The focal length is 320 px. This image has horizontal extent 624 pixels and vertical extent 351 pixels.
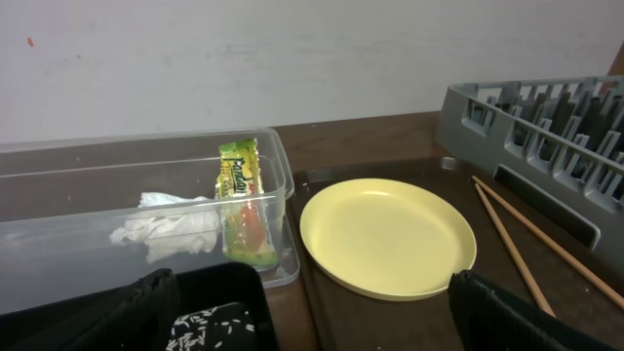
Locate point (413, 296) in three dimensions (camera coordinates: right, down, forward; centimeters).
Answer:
(8.7, 10.7, 27.8)

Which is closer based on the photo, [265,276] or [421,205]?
[265,276]

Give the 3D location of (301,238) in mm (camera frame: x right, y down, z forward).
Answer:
(-14, 67, 342)

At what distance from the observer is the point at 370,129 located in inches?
24.39

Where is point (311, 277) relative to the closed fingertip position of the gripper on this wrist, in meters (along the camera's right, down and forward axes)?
(-0.002, 0.062, 0.204)

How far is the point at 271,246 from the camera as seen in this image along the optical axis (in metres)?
0.291

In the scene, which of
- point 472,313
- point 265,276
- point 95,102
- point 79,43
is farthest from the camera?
point 95,102

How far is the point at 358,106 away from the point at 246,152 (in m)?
0.379

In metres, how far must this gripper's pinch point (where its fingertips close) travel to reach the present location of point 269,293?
0.207

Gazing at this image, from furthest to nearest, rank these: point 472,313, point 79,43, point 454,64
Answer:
point 454,64, point 79,43, point 472,313

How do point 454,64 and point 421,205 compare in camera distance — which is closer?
point 421,205

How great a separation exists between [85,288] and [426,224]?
34.1 cm

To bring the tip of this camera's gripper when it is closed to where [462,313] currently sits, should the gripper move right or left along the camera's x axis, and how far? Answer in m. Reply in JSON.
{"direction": "right", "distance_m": 0.043}

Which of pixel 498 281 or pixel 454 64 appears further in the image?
pixel 454 64

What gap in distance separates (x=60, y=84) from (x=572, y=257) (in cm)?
71.3

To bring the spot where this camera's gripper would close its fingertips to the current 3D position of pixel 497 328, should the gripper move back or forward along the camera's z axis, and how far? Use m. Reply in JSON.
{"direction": "back", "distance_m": 0.023}

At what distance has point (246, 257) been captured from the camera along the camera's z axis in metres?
0.297

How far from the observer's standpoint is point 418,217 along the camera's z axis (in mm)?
377

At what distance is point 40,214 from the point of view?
0.347 meters

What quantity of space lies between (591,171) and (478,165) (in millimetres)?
155

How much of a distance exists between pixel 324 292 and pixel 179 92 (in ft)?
1.393

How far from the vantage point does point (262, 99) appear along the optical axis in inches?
23.02

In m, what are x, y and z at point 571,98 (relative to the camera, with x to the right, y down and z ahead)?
(0.487, -0.146, 0.594)

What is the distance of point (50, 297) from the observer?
26.2 centimetres

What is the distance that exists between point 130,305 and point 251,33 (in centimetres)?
52.7

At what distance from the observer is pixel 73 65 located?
474mm

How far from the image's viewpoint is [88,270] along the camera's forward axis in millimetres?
252
